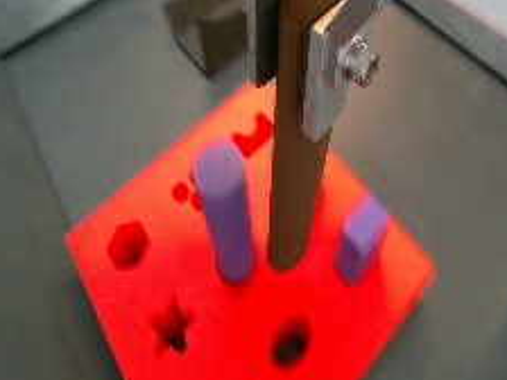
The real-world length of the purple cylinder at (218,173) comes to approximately 9.9 cm.
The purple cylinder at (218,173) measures 2.7 cm across.
